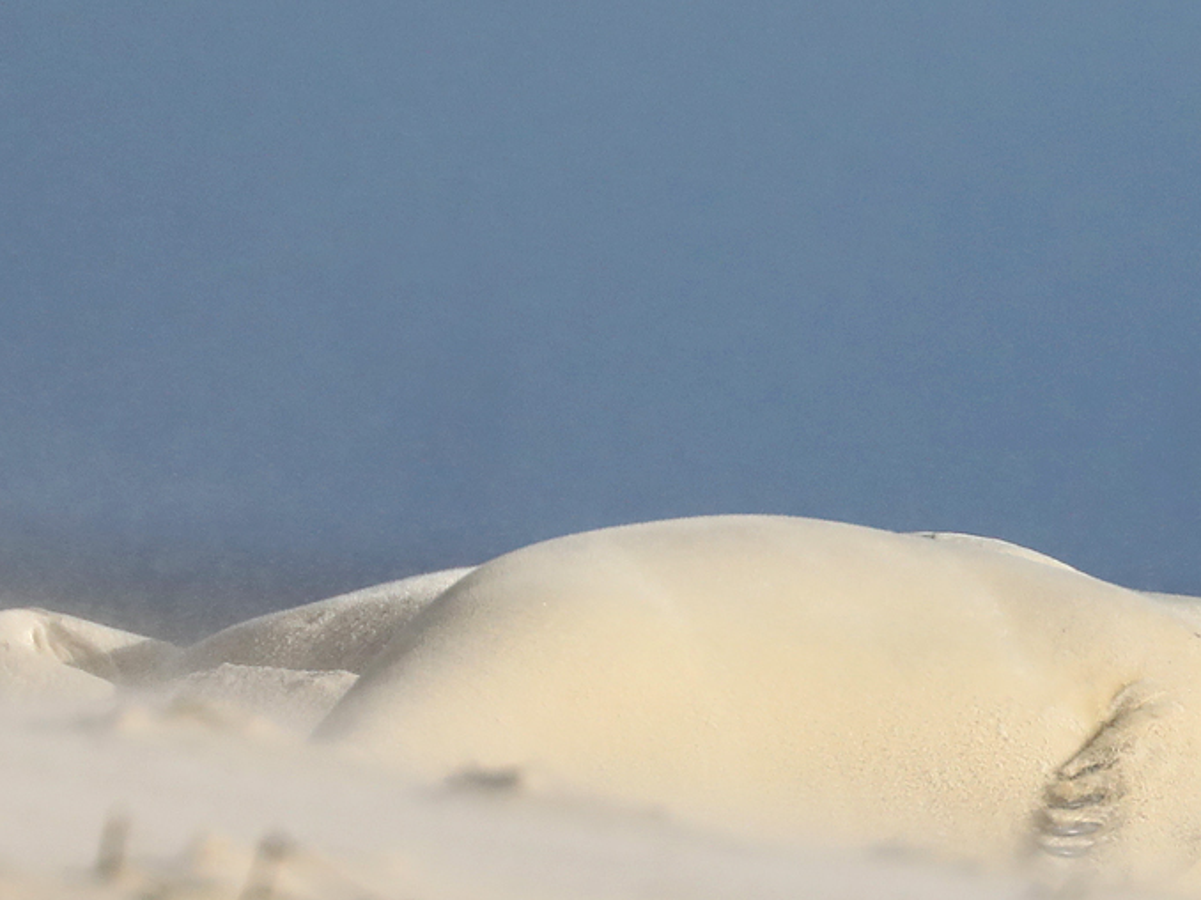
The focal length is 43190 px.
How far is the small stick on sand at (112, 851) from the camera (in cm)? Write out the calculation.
Opposite edges: (122, 811), (106, 882)
True size ~ 3.1 cm
Size in pixels = sqrt((122 - 106)**2 + (882 - 811)**2) = 73 px
Depth = focal length * true size / size in pixels = 43190 * 3.1 / 73 = 1834.1 cm
